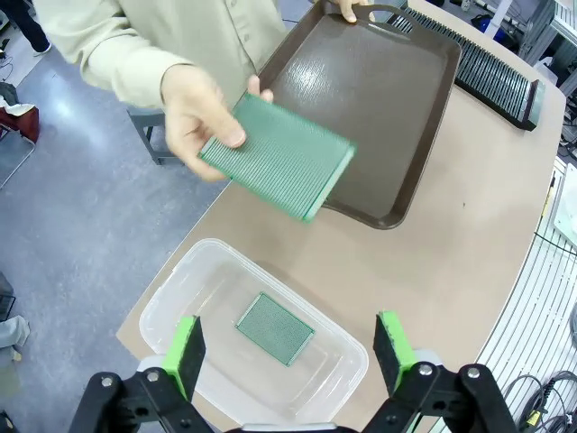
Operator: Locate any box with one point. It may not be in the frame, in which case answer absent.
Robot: (179, 280)
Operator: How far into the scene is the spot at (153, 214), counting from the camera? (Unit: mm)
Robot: Roughly 1520 mm.
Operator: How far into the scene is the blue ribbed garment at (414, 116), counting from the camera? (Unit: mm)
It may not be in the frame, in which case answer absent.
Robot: absent
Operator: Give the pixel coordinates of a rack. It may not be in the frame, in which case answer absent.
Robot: (495, 68)
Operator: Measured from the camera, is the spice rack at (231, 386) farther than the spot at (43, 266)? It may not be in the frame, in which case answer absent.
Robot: absent
